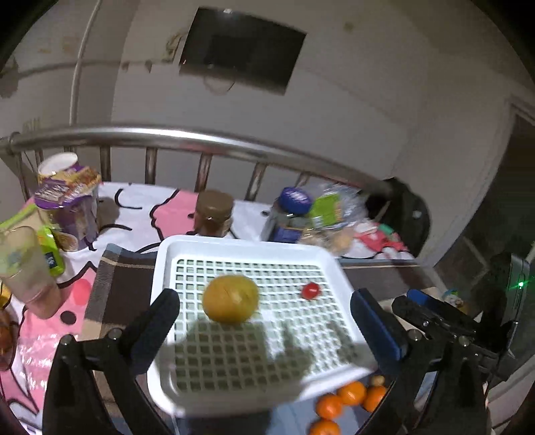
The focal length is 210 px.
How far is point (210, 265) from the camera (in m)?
0.318
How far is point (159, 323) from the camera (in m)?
0.083
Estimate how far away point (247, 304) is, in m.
0.216
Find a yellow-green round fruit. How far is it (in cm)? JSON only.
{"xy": [231, 298], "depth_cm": 20.9}
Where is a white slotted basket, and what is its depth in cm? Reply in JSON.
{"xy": [161, 268], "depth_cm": 25.3}
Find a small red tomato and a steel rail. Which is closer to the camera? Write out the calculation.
Small red tomato: at (310, 290), depth ≈ 31.1 cm
Steel rail: at (201, 139), depth ≈ 42.9 cm
Comparison: 31.1 < 42.9
Answer: small red tomato
